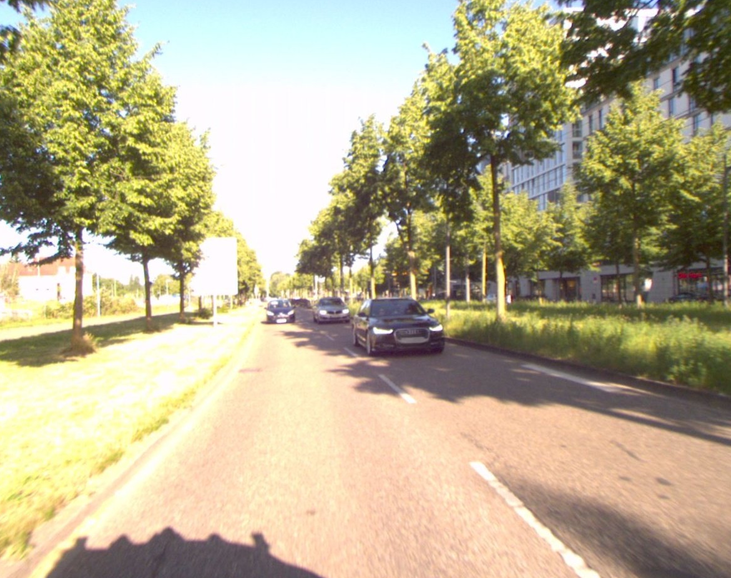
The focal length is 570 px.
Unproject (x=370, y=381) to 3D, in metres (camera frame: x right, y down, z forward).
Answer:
(0.03, 1.79, 11.01)

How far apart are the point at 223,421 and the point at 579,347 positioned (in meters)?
7.17

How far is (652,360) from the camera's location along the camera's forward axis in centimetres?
967

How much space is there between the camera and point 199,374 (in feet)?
36.0

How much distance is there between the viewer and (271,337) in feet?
74.6

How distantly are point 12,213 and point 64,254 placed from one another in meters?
2.72

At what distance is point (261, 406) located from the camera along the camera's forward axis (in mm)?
8802

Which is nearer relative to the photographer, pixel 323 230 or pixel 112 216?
pixel 112 216

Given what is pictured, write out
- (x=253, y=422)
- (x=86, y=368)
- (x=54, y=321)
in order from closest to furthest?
(x=253, y=422)
(x=86, y=368)
(x=54, y=321)

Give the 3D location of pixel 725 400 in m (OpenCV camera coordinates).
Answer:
(4.30, 1.36, 7.31)

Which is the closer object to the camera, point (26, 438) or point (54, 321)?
point (26, 438)

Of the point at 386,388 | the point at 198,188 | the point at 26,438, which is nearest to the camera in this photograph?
the point at 26,438

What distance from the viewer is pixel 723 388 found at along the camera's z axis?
7.55 m

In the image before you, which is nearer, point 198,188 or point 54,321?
point 198,188

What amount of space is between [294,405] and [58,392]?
4.37 m

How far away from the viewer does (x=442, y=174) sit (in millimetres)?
16878

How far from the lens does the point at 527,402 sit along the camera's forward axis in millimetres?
8438

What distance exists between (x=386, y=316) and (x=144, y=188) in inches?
304

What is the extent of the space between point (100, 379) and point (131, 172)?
7273mm

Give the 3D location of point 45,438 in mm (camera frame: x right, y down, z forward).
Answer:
(-3923, 1820, 6526)

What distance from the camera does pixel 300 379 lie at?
1141 cm

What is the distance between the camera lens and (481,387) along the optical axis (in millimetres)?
9807

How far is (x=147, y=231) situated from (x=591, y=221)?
42225 mm
